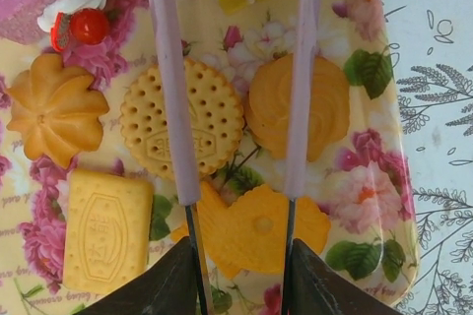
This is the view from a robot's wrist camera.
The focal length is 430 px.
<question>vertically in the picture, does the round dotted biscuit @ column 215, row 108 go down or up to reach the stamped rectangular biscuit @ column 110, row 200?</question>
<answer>Down.</answer>
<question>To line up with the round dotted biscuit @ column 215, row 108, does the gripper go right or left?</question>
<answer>Left.</answer>
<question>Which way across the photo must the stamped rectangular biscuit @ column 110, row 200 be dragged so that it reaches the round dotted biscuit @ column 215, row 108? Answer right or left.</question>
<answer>Right.</answer>
